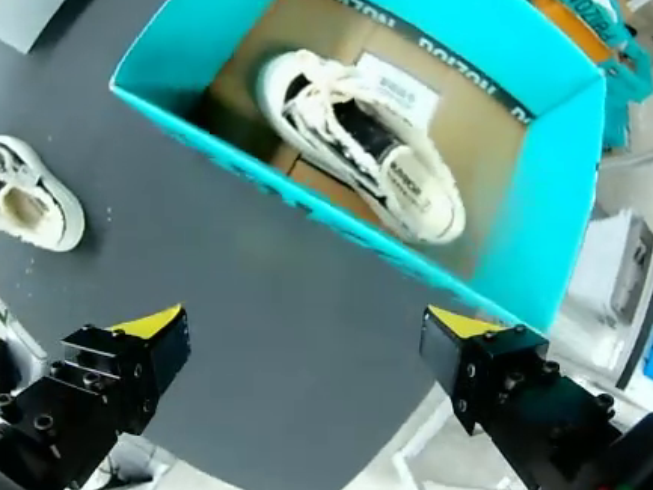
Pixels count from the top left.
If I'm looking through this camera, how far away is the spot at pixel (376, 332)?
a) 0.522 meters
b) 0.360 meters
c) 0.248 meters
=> b) 0.360 meters
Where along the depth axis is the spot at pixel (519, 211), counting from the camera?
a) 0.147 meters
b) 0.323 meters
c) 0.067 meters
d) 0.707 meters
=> b) 0.323 meters
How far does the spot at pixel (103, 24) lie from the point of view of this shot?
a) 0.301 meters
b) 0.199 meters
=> a) 0.301 meters
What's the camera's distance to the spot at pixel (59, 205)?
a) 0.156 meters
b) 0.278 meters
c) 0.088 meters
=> b) 0.278 meters
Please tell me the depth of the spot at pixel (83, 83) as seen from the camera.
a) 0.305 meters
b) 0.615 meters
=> a) 0.305 meters
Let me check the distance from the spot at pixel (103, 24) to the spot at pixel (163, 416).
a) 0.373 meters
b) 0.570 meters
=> b) 0.570 meters
